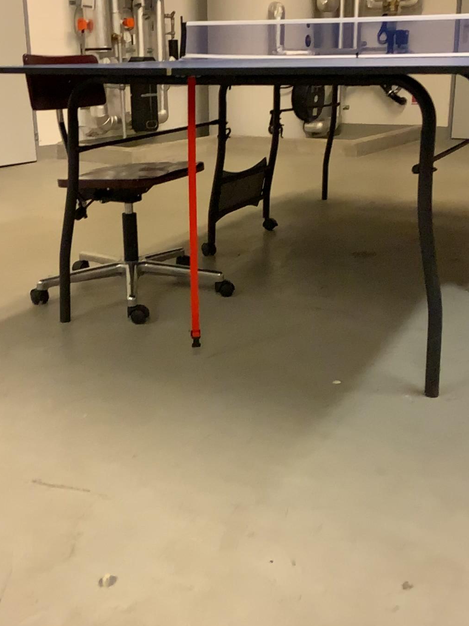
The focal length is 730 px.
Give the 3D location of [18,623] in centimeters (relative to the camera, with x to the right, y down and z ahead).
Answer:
(-31, 44, 107)

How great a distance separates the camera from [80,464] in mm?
1465

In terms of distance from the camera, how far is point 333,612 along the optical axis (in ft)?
3.56

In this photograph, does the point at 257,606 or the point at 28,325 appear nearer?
the point at 257,606

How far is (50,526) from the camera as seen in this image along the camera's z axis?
1.27 metres

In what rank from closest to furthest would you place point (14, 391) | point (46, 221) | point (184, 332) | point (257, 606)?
point (257, 606) < point (14, 391) < point (184, 332) < point (46, 221)

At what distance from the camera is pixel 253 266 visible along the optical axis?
2.77 meters

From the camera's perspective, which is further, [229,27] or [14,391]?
[229,27]

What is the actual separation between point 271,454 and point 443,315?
977 millimetres

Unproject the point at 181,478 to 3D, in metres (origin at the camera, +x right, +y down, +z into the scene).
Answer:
(-0.10, 0.31, 1.42)

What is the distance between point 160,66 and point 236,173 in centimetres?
146

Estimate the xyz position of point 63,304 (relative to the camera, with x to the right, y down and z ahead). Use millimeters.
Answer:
(-525, -25, 2257)

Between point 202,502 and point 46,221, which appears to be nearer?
point 202,502

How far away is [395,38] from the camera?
8.59 ft

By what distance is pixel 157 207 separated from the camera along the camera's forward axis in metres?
3.17

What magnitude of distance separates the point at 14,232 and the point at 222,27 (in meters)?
1.30

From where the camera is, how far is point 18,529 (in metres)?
1.27

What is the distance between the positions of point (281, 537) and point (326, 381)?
631mm

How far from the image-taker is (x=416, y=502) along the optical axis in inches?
52.7

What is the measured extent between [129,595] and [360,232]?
2.39 m

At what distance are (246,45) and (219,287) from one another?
1.03 meters

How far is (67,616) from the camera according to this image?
3.55 ft

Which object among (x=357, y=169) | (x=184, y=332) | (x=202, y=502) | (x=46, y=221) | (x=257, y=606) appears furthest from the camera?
(x=357, y=169)
